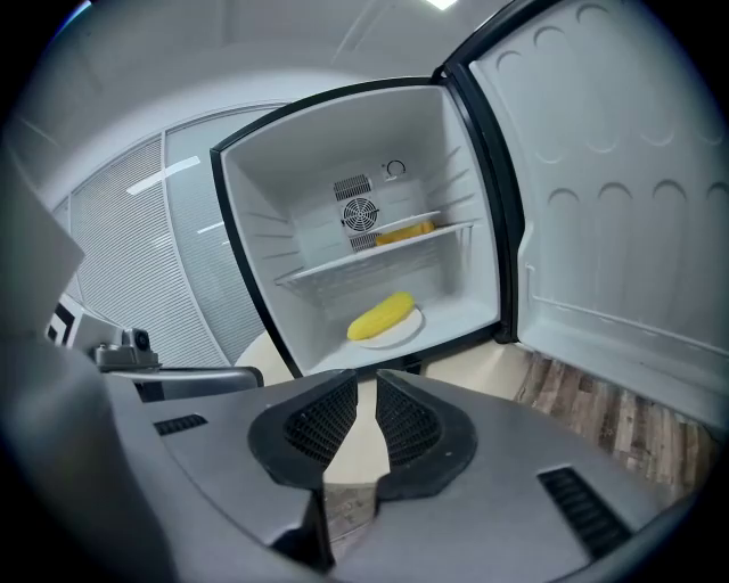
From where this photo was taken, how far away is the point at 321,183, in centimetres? 38.4 cm
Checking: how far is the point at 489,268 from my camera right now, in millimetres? 251 mm
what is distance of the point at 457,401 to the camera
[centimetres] 6.2 cm
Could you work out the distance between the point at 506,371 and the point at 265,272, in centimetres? 41.5 cm
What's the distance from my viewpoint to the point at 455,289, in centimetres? 38.5 cm
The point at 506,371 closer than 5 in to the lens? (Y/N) N
